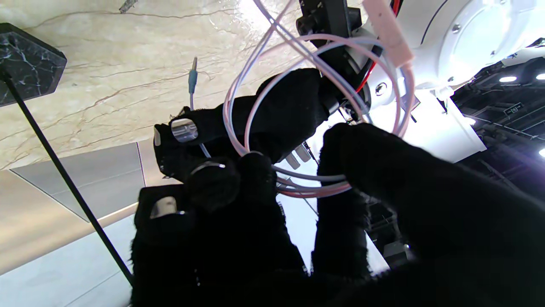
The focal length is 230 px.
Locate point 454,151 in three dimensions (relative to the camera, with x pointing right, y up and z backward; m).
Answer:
(3.192, 0.034, -4.042)

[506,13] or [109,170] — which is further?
[109,170]

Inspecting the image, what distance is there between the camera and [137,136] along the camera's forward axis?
488 mm

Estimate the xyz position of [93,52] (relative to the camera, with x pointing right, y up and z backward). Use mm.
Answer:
(-201, 113, -257)

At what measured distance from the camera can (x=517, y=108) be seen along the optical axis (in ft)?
10.910

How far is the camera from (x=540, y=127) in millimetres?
2925

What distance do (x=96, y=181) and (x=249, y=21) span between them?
426 millimetres

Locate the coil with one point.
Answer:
(328, 190)

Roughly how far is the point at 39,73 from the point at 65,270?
32.7 centimetres

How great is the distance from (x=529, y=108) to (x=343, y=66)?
4.620 metres

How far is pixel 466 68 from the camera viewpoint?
197 mm

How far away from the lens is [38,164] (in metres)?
0.392

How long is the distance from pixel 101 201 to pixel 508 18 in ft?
2.055

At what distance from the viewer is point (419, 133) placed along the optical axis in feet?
13.398

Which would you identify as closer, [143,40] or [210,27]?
[143,40]

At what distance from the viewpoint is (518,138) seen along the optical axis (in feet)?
10.440

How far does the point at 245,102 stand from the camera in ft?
0.561

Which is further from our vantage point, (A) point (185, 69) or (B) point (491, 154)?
(B) point (491, 154)
